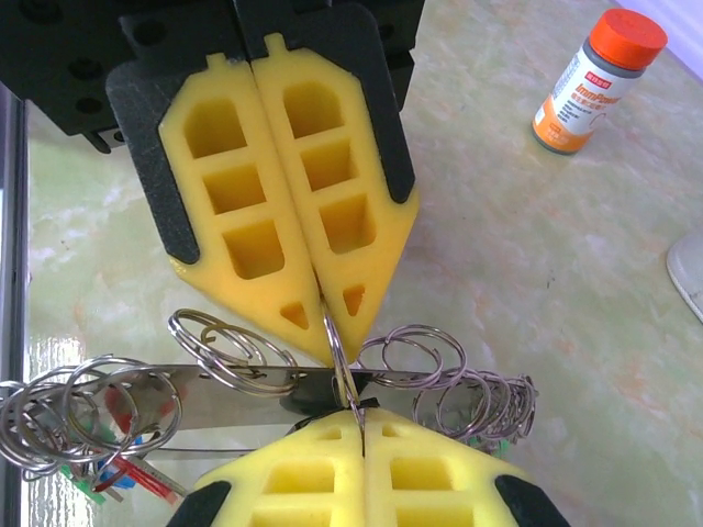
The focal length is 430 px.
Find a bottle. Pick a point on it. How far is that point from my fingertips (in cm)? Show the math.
Where the fingertips would meet: pixel (362, 431), depth ≈ 9.3 cm
Bottle: pixel (623, 43), depth ≈ 31.0 cm
Ahead = object depth - fingertip depth = 31.0 - 9.3 = 21.7 cm
Right of the fingertips ≈ 19.5 cm
Down from the fingertips ≈ -19.9 cm
Total distance = √(ahead² + right² + down²) = √(21.7² + 19.5² + (-19.9)²) = 35.3 cm
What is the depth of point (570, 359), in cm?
28.5
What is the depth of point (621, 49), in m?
0.313
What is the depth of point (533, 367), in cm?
27.8
